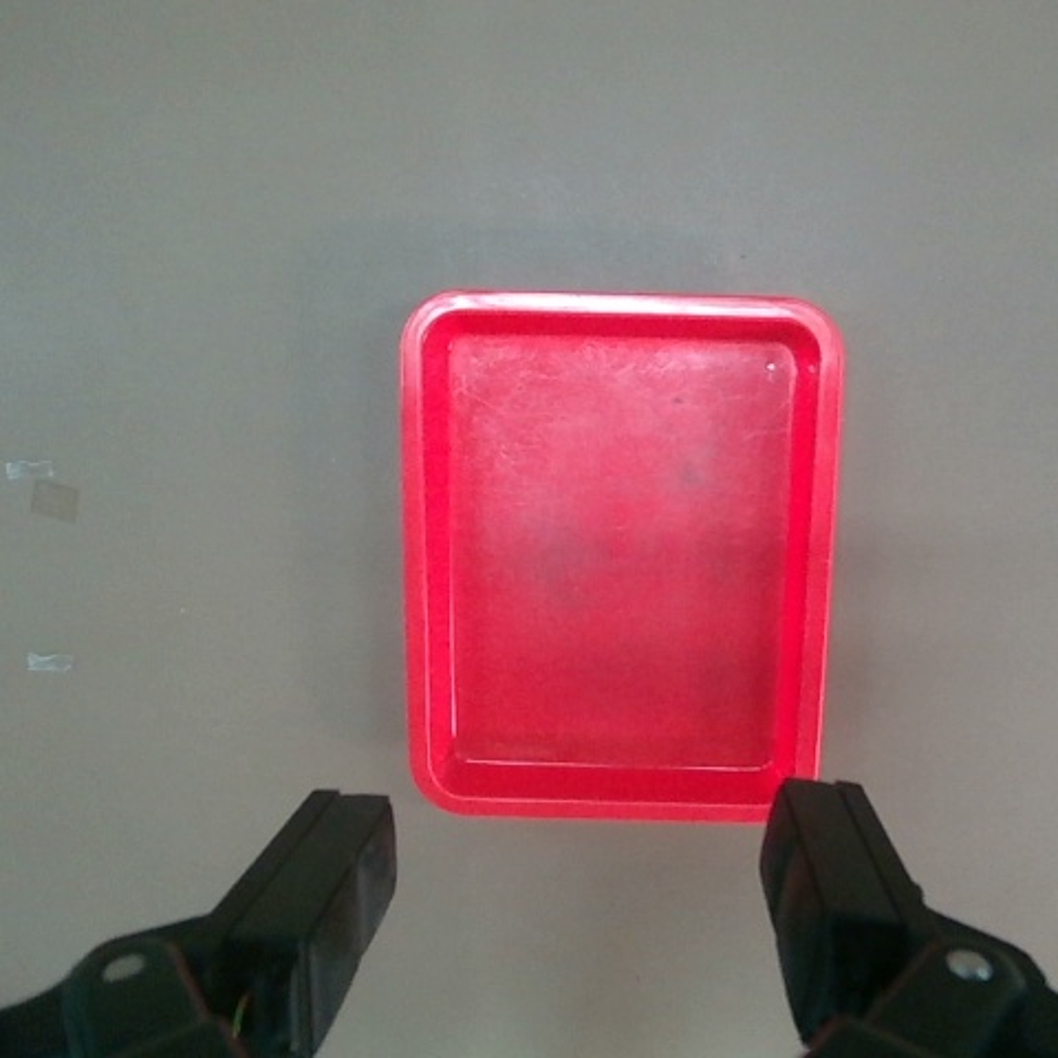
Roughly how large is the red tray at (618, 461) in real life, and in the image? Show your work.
Actual size: about 32.9 cm
Edge pixels: (611, 816), (621, 296)
Size in the image = sqrt((621 - 611)^2 + (816 - 296)^2) = 520 px
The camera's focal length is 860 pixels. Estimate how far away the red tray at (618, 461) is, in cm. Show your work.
Distance from the camera = focal length * actual size / size in the image = 860 * 32.9 / 520 = 54.4 cm
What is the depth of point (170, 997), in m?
0.112
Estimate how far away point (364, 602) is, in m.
0.565
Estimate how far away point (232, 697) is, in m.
0.577
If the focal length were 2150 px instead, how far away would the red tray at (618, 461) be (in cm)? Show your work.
Distance from the camera = focal length * actual size / size in the image = 2150 * 32.9 / 520 = 136.0 cm
